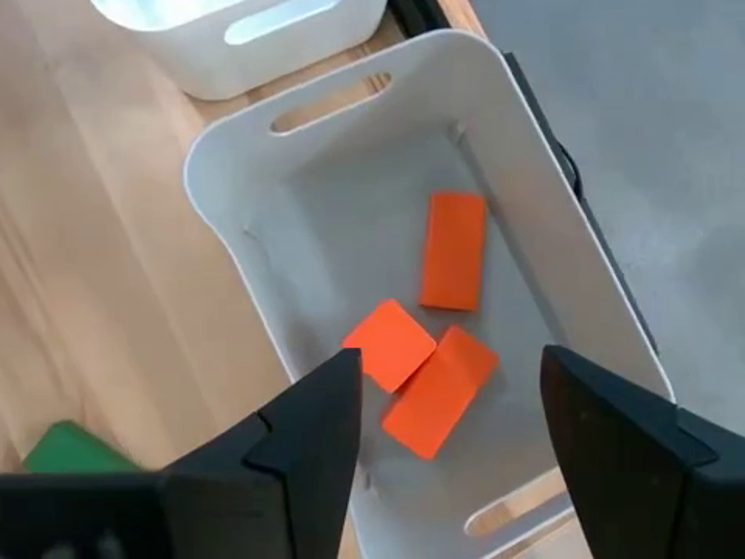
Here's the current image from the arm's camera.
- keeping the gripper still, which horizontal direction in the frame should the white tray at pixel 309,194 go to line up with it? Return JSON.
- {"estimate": "right"}
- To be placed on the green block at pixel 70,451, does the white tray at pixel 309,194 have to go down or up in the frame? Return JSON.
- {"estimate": "down"}
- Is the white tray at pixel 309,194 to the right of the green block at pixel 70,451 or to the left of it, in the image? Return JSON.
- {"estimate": "right"}
